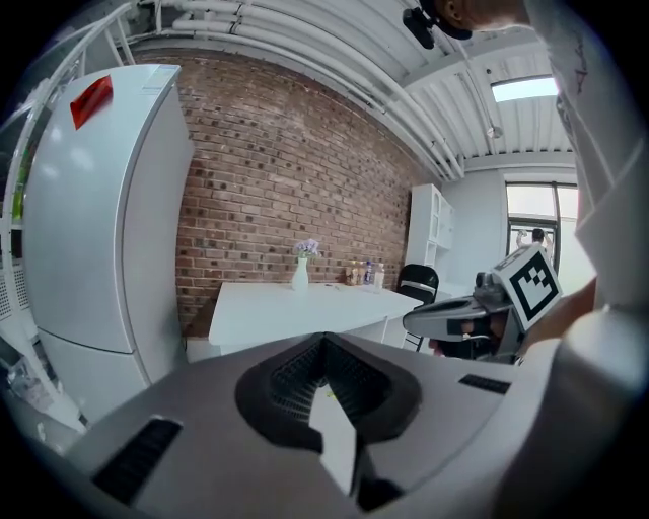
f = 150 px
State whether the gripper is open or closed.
The gripper's black fingers look closed, meeting at their tips.
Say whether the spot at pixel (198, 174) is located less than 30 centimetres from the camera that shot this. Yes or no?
no
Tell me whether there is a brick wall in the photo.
Yes, there is a brick wall in the background.
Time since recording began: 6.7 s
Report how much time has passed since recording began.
6.7 seconds have passed since recording began.
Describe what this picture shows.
A fisheye view from a gripper shows a room with a brick wall, a white table holding a vase of flowers and some bottles, a tall white fridge on the left, and a person on the right by another device with a black-and-white square marker.
